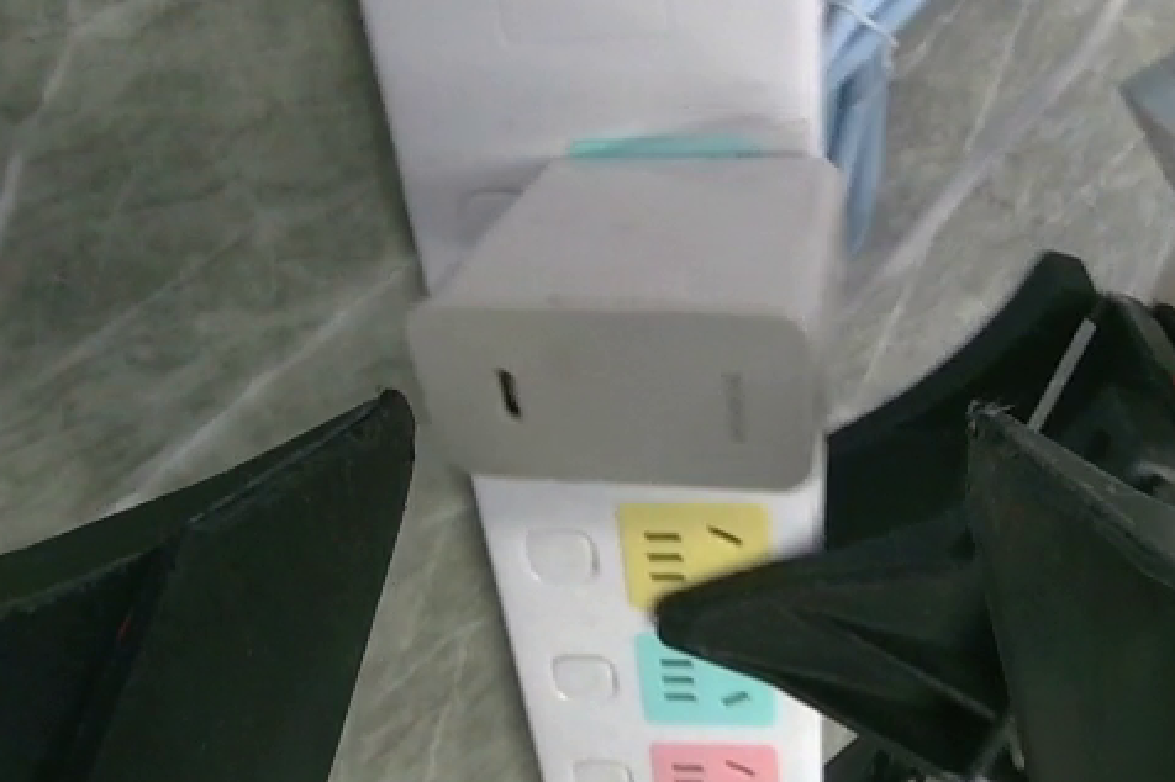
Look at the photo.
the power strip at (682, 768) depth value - 255 millimeters
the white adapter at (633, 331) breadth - 53 millimeters
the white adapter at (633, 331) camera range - 122 millimeters
